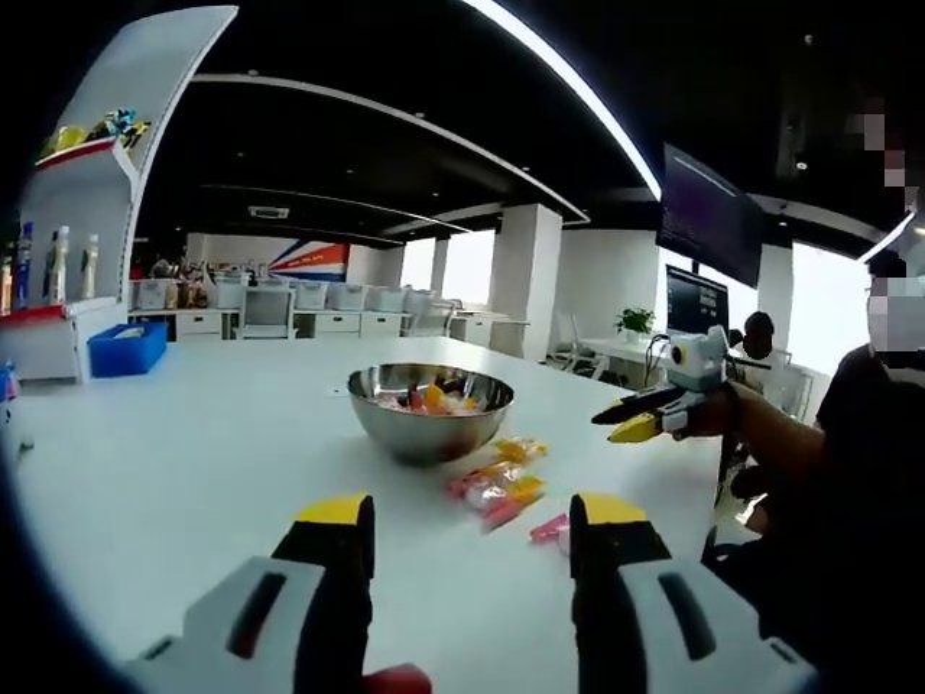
To group a napkin with the monitor, which side of the photo, left or right, should it be placed on?
=> Right
To push the monitor off the farther of the photo's left and right edges, which side of it do I poke, left or right?
=> Right
